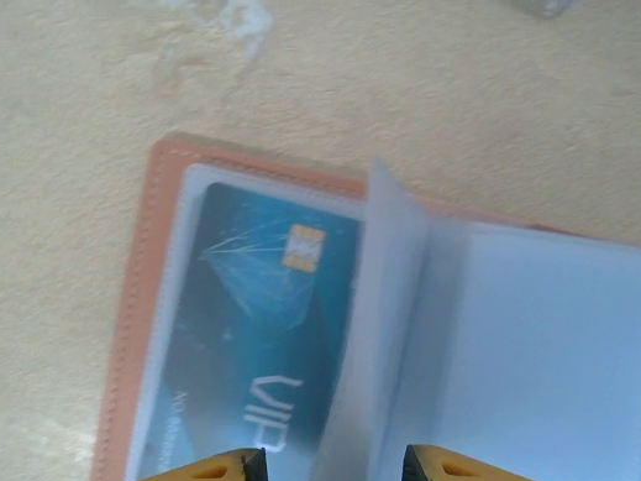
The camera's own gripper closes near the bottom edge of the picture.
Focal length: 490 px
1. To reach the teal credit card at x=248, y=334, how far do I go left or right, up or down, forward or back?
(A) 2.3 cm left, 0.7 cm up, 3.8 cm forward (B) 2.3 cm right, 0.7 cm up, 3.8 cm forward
A
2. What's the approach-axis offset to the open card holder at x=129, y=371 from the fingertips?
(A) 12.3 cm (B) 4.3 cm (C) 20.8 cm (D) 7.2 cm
B
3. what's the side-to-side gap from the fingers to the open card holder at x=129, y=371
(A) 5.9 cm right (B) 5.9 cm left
B
